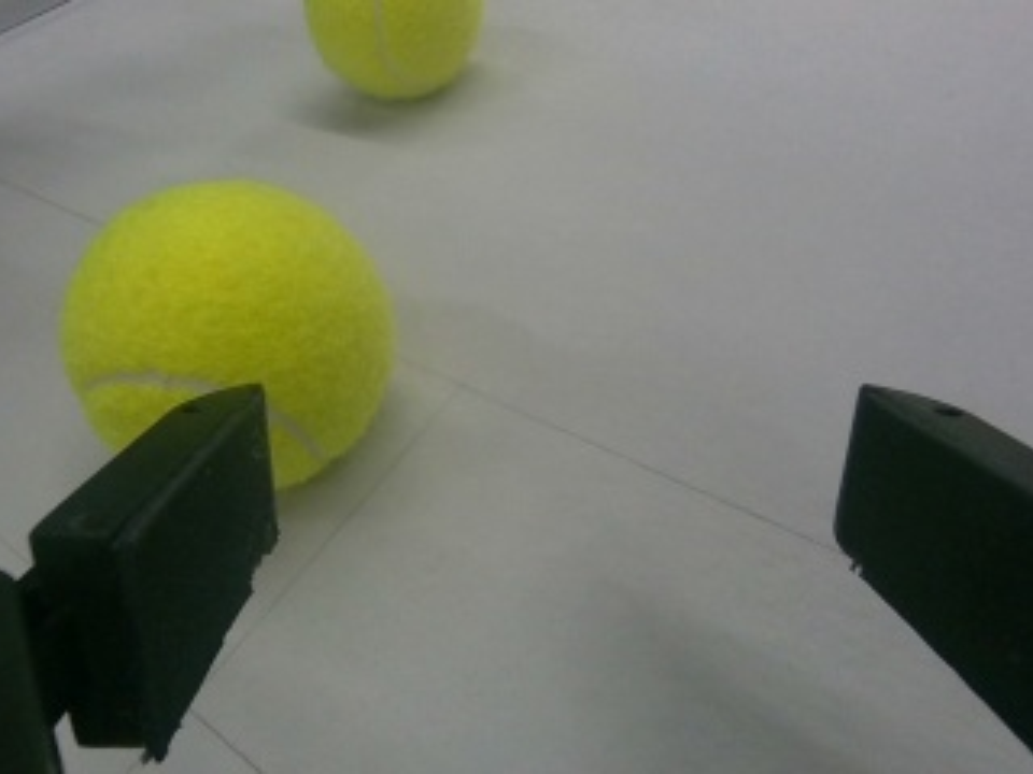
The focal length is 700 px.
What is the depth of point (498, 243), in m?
0.216
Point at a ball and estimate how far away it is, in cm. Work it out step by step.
Position in the image: (230, 330)
Opposite edges: (69, 289), (393, 364)
Size in the image = sqrt((393 - 69)**2 + (364 - 289)**2) = 333 px
Physical size ~ 6.3 cm
Distance = focal length * physical size / size in the image = 700 * 6.3 / 333 = 13.2 cm
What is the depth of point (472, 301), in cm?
20.0
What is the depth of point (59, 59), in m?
0.355
